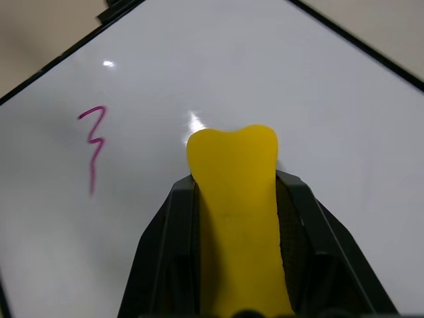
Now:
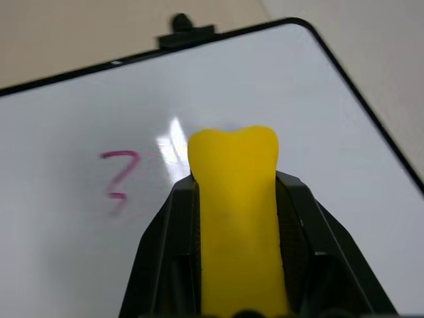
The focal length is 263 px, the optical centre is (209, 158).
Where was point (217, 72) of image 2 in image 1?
[147, 14]
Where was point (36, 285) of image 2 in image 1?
[49, 225]
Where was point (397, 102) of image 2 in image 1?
out of view
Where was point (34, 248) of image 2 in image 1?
[40, 199]
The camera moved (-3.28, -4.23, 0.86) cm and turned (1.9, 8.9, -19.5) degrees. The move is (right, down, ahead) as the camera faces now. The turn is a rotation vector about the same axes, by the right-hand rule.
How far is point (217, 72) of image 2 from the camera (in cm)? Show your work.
Match in image 1: (147, 14)
Lens distortion: small
Without the rotation = (147, 14) rotated by (-1.9, -8.9, 19.5) degrees = (157, 1)
Disparity in y = 1 - 72 = -71 px
Pixels from centre = 1 - 158 = -157 px
Depth = (focal length × move down - pixels from centre × move ahead) / disparity = (263 × (-4.23) - (-157) × 0.86) / (-71) = (-1112.49 - (-135.02)) / (-71) = -977.47 / (-71) = 13.8 cm
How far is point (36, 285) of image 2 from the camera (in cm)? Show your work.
Match in image 1: (49, 225)
Lens distortion: small
Without the rotation = (49, 225) rotated by (-1.9, -8.9, 19.5) degrees = (-31, 171)
Disparity in y = 171 - 285 = -114 px
Pixels from centre = 171 - 158 = 13 px
Depth = (focal length × move down - pixels from centre × move ahead) / disparity = (263 × (-4.23) - 13 × 0.86) / (-114) = (-1112.49 - 11.18) / (-114) = -1123.67 / (-114) = 9.9 cm
